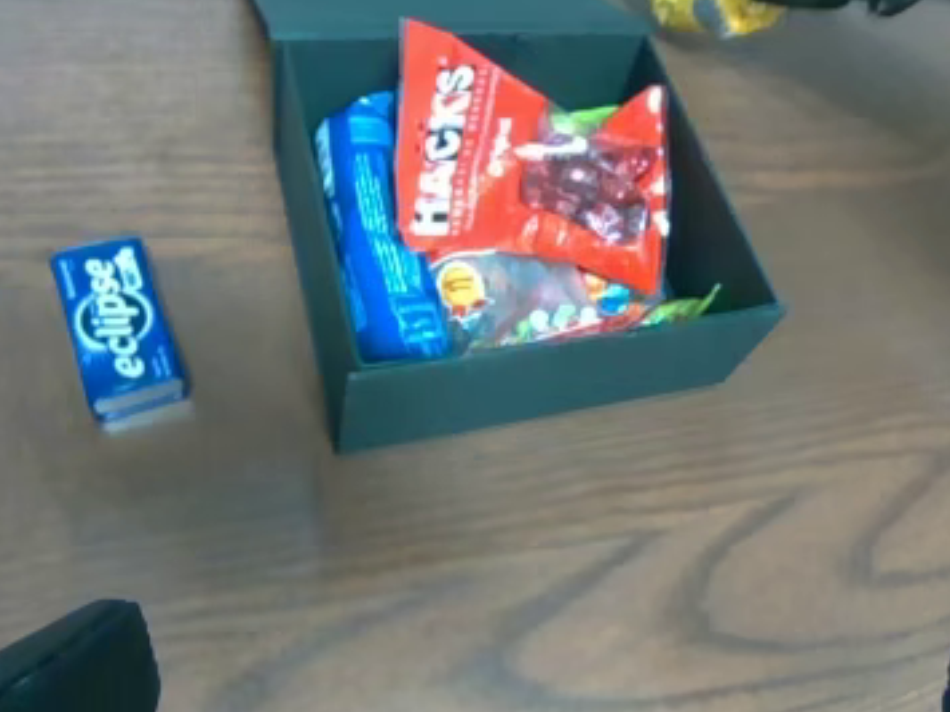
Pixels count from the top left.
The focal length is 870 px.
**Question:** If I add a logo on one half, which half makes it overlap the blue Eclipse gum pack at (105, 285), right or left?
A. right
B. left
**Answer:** B

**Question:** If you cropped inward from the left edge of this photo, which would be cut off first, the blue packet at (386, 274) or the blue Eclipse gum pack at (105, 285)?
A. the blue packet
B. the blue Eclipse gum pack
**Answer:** B

